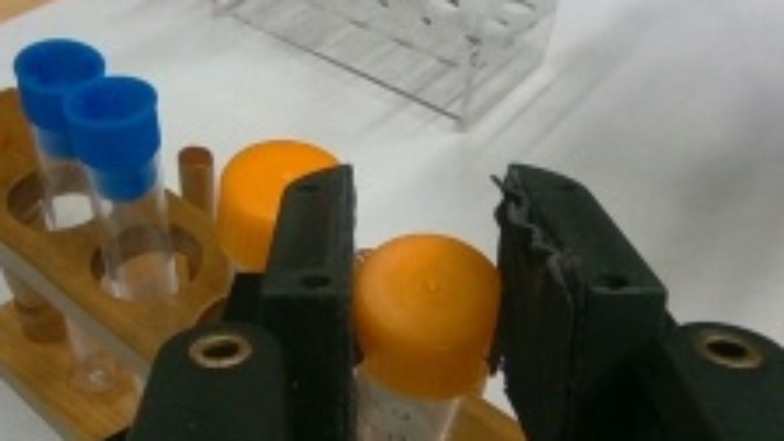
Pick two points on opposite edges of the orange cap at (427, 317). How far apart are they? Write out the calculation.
Actual span ≈ 2.0 cm
Edges: (427, 236), (427, 397)
Span in pixels = 397 - 236 = 161 px
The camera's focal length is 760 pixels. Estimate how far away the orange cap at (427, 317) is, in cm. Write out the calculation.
Depth = focal length × actual span / span in pixels = 760 × 2.0 / 161 = 9.4 cm
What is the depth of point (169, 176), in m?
0.305
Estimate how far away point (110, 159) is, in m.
0.135
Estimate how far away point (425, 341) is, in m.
0.090
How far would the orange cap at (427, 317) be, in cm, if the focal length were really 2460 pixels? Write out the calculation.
Depth = focal length × actual span / span in pixels = 2460 × 2.0 / 161 = 30.6 cm
